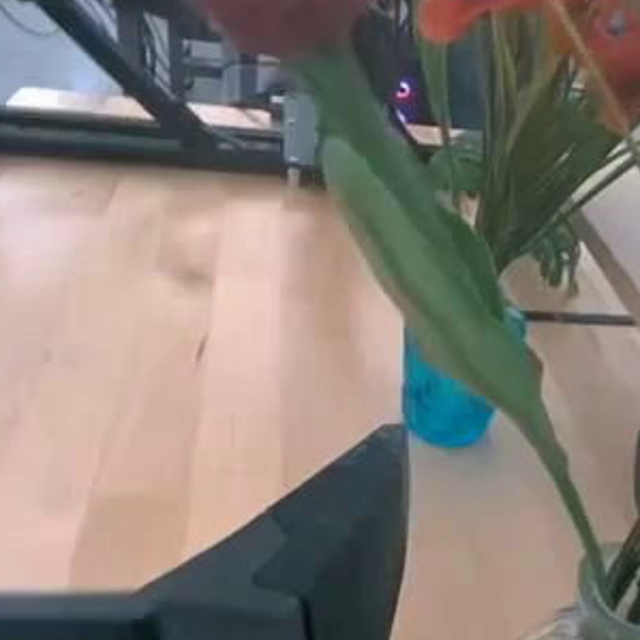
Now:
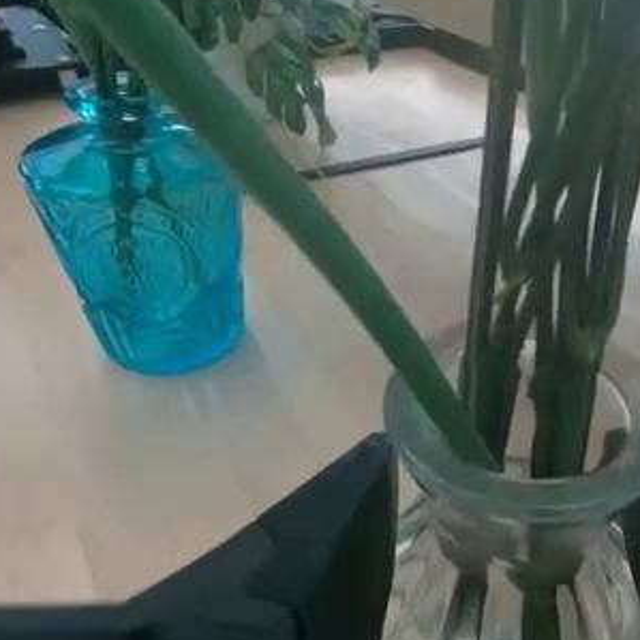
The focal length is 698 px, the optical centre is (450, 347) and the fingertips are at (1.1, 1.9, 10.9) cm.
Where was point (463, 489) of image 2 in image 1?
[595, 611]
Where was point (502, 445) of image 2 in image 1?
[620, 596]
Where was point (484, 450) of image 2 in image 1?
[610, 596]
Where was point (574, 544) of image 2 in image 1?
out of view
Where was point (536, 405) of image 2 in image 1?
out of view
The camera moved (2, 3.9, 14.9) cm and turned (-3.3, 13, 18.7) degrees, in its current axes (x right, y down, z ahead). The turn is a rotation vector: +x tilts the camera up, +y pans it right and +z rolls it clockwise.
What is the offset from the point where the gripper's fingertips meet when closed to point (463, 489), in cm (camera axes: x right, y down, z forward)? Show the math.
Same point in image 1: (595, 611)
Lens distortion: too large to triangulate
Depth ≈ 8.9 cm
Right of the camera = (x - centre x) * depth / focal length = (463 - 450) * 8.9 / 698 = 0.2 cm
Down from the camera = (y - centre y) * depth / focal length = (489 - 347) * 8.9 / 698 = 1.8 cm
Offset = (right, down, depth) - fingertips = (0.2, 1.8, 8.9) - (1.1, 1.9, 10.9) = (-0.9, -0.1, -2.0) cm
Between the fingers? yes
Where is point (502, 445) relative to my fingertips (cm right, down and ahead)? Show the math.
Same point in image 1: (620, 596)
Lens distortion: too large to triangulate
Depth ≈ 10.1 cm
Right of the camera = (x - centre x) * depth / focal length = (502 - 450) * 10.1 / 698 = 0.8 cm
Down from the camera = (y - centre y) * depth / focal length = (445 - 347) * 10.1 / 698 = 1.4 cm
Offset = (right, down, depth) - fingertips = (0.8, 1.4, 10.1) - (1.1, 1.9, 10.9) = (-0.3, -0.5, -0.8) cm
Between the fingers? yes
